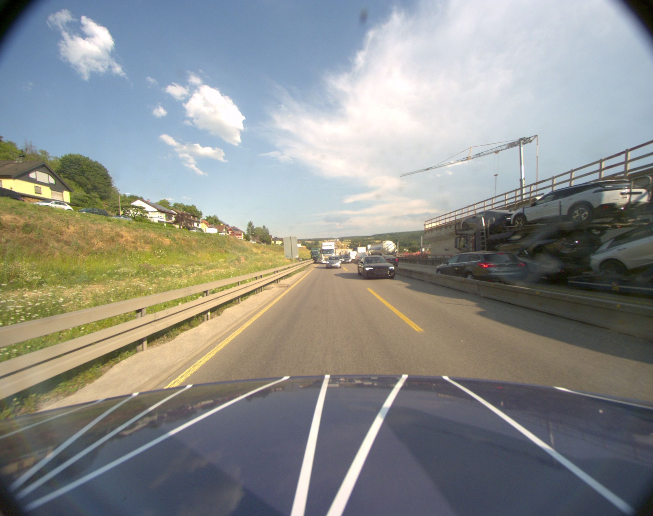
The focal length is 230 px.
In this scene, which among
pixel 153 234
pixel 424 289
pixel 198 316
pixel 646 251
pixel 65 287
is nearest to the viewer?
pixel 198 316

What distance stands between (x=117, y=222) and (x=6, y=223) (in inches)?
713

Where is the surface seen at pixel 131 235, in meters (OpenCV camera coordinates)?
(-23.09, -2.98, 26.99)

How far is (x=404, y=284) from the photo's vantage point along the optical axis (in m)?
12.0

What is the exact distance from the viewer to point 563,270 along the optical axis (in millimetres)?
8626

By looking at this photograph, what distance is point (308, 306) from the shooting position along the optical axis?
7661 millimetres

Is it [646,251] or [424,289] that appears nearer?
[646,251]

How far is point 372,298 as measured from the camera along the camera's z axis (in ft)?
28.3

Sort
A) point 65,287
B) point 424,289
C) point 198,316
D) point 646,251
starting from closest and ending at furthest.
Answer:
point 198,316, point 646,251, point 424,289, point 65,287

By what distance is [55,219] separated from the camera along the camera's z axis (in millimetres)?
20204

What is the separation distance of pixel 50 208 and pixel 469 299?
37.0m

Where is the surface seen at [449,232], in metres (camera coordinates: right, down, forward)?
(15.78, -3.64, 29.86)

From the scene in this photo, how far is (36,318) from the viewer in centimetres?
511

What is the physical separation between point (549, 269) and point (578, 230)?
1603 millimetres

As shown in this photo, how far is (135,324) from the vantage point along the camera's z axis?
3622 millimetres

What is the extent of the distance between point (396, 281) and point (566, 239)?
720cm

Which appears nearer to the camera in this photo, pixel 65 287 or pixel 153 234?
pixel 65 287

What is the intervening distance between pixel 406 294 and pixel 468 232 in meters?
9.12

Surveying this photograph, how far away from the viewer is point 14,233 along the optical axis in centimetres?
1458

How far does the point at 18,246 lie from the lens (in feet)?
40.4

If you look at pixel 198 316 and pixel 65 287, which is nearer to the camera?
pixel 198 316

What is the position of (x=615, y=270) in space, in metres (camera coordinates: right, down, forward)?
(9.12, 0.32, 7.28)

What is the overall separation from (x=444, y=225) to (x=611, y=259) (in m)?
24.9
